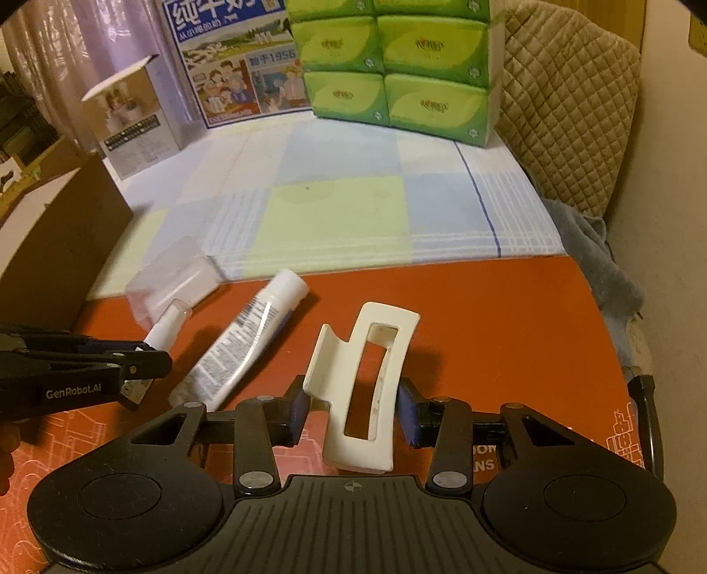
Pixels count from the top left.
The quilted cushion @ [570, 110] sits 45.8 centimeters from the camera.
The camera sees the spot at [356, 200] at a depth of 32.4 centimeters.
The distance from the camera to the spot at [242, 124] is 48.9 centimeters.
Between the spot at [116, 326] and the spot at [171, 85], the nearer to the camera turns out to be the spot at [116, 326].
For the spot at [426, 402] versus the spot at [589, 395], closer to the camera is the spot at [426, 402].
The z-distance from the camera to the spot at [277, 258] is 29.1 centimeters.
